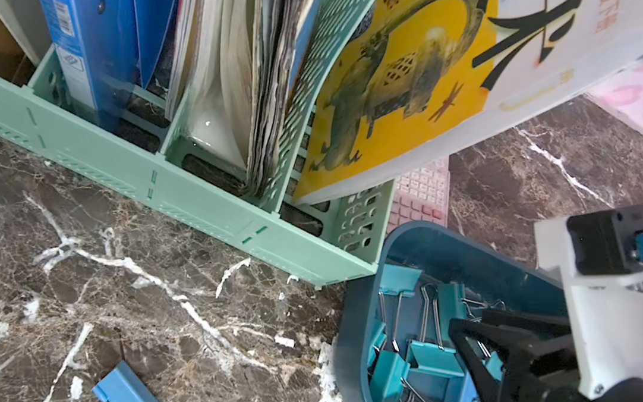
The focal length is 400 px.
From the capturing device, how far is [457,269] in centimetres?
40.3

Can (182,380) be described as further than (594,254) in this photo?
Yes

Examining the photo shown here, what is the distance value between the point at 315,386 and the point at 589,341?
0.194 m

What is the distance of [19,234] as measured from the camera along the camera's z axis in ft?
0.856

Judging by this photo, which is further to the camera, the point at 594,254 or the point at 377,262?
the point at 377,262

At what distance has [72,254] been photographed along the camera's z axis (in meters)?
0.274

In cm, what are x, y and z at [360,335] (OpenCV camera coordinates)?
(2.7, 9.5, 30.0)

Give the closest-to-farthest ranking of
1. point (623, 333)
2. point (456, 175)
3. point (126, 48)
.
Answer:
point (623, 333) < point (126, 48) < point (456, 175)

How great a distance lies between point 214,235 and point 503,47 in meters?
0.230

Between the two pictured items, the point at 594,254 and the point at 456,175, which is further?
the point at 456,175

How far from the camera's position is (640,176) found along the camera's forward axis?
63.2 cm

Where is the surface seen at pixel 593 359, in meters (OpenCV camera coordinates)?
(0.146, 0.082, 0.237)

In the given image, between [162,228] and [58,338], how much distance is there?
10.3 centimetres

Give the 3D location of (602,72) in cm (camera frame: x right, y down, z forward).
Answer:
(11.0, -4.8, 17.9)

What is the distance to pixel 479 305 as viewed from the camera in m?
0.431

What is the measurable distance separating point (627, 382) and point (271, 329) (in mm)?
227

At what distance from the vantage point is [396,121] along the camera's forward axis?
0.278 m

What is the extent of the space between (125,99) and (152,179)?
0.090 metres

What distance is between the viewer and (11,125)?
24.8 centimetres

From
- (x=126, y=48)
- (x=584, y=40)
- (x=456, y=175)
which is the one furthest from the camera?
(x=456, y=175)

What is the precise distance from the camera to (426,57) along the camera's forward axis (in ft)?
0.914

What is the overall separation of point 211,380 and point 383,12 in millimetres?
310

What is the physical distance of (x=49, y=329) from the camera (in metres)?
0.254
